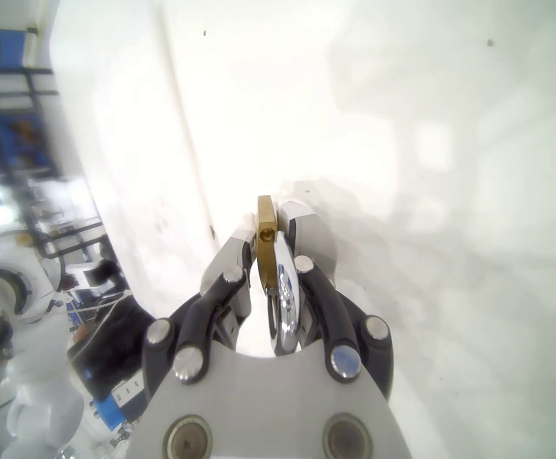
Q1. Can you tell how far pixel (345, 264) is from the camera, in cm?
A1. ~12.6cm

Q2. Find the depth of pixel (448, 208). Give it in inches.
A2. ~3.4in

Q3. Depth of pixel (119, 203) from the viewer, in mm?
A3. ~336mm

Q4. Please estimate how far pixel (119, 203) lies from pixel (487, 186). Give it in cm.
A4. ~42.6cm

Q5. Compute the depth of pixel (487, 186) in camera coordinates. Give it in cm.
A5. ~7.6cm

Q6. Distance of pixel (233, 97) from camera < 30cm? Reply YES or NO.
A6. YES

